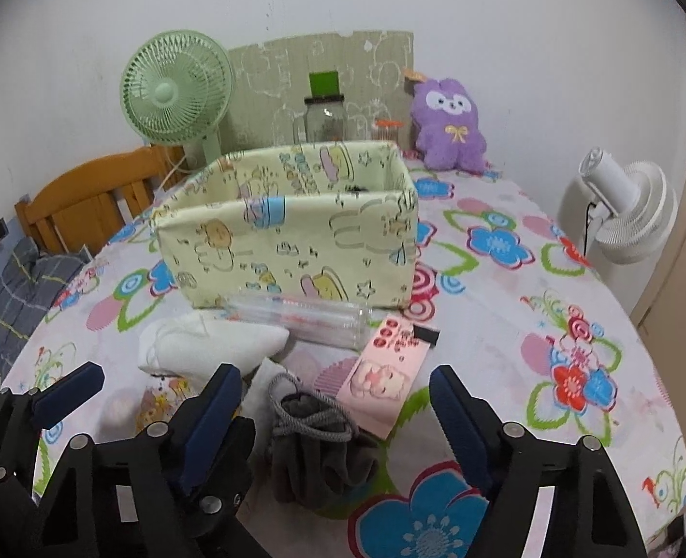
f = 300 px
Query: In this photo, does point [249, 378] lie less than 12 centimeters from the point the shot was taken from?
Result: no
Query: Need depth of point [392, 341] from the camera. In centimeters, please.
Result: around 19.8 centimeters
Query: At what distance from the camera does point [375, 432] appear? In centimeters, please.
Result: around 15.1 centimeters
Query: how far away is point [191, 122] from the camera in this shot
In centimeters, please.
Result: around 39.8 centimeters
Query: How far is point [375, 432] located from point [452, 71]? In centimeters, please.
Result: around 67.1 centimeters
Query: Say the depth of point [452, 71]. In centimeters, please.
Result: around 49.6 centimeters
